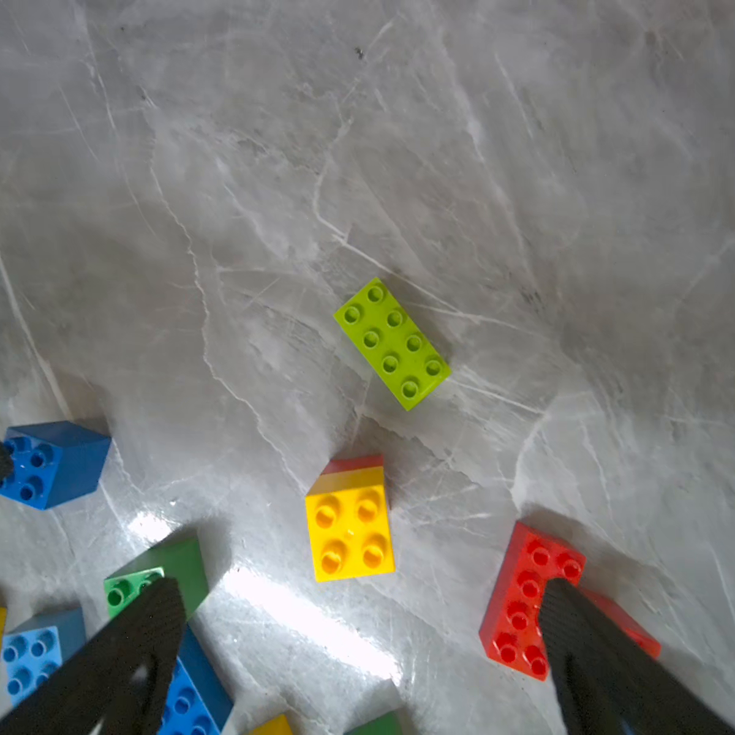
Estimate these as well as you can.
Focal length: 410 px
Prompt: How wide is the lime long brick at (375, 323), so I know how far to open the claw? Measure in millimeters. Roughly is fine.
Response: 31 millimetres

Prompt: I need to know which of the lime long brick at (375, 323) and the yellow brick at (346, 498) is farther from the camera.
Response: the lime long brick

Prompt: How big is the lime long brick at (375, 323) along its longest side? Measure in millimeters. Roughly is fine.
Response: 62 millimetres

